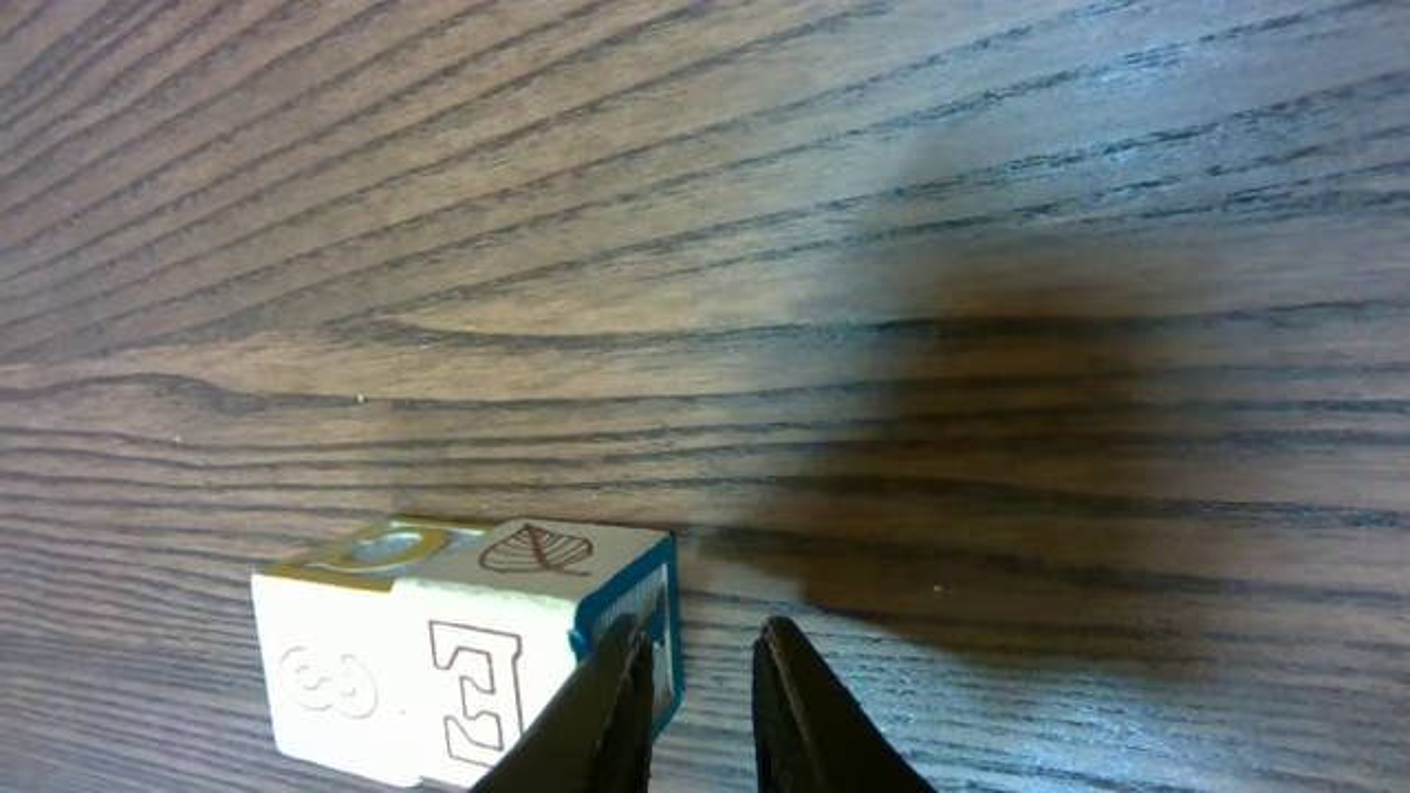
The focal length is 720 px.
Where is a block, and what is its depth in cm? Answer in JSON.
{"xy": [432, 620], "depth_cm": 9.6}
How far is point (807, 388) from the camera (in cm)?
10.3
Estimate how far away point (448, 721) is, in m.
0.098
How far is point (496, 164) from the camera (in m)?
0.117
